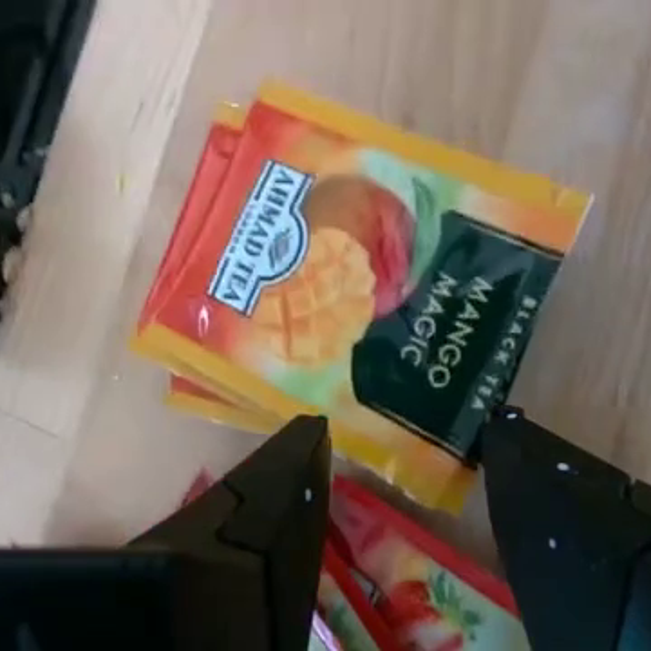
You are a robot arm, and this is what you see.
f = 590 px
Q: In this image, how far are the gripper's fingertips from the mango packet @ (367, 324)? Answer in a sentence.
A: The gap from the gripper tips to the mango packet @ (367, 324) is around 0.9 in.
